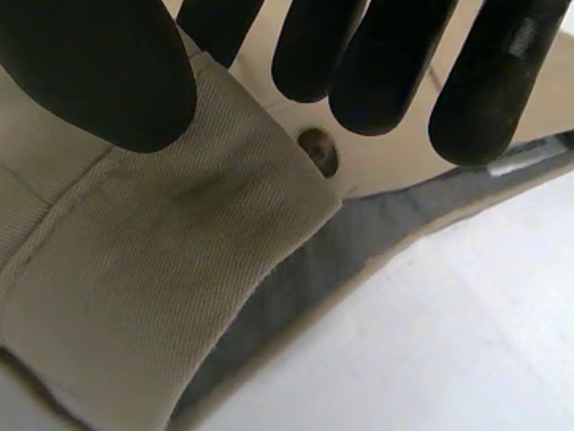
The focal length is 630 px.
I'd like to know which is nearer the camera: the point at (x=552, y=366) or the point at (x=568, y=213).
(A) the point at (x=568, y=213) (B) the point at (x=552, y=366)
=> B
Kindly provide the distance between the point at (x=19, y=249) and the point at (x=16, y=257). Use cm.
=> 0.2 cm
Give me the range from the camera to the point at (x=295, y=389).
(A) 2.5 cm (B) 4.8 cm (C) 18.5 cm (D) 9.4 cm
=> C
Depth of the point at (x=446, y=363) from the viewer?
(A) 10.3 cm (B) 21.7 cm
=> B
